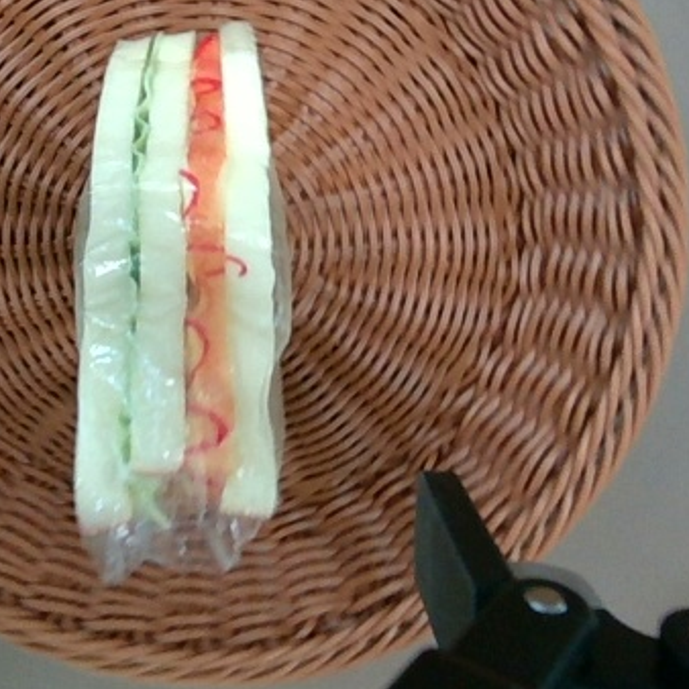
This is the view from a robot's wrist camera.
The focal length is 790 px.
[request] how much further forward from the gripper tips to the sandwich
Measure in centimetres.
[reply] 4.2 cm
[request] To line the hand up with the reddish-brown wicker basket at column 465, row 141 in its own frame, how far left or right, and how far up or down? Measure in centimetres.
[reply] Right by 8.8 cm and up by 6.4 cm
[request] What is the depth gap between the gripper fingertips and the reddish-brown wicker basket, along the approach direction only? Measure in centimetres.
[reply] 12.3 cm
